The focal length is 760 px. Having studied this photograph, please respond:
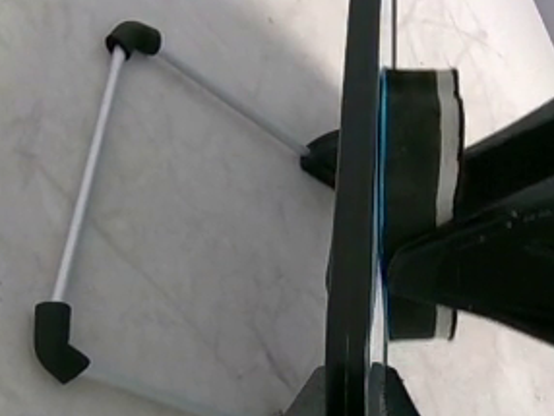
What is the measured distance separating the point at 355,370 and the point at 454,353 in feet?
1.029

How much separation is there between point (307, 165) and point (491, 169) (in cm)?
18.3

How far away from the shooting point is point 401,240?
0.605 feet

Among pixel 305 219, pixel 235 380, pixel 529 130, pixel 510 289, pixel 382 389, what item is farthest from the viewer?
pixel 305 219

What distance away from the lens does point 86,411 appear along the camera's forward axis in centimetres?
24.3

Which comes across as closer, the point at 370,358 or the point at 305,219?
the point at 370,358

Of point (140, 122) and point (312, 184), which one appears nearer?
point (140, 122)

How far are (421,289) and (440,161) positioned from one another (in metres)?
0.032

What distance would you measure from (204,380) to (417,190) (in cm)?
13.5

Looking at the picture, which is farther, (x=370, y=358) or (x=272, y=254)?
(x=272, y=254)

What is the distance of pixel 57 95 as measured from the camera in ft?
0.960

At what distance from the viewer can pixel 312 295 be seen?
34.8 cm

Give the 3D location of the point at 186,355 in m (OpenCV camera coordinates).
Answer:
(-0.033, 0.054, 0.281)

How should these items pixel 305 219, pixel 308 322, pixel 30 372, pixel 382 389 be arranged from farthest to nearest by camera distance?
pixel 305 219
pixel 308 322
pixel 30 372
pixel 382 389

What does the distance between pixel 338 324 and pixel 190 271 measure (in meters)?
0.178

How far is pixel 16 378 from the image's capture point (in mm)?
232

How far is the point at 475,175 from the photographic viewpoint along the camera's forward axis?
0.673 ft

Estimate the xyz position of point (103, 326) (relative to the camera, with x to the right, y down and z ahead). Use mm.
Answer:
(-58, 40, 262)

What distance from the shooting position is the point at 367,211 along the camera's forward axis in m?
0.136

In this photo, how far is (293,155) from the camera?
383 millimetres

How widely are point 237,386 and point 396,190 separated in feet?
0.460

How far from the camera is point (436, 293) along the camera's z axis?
186mm

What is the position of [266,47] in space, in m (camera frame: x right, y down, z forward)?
(-0.004, -0.082, 0.408)
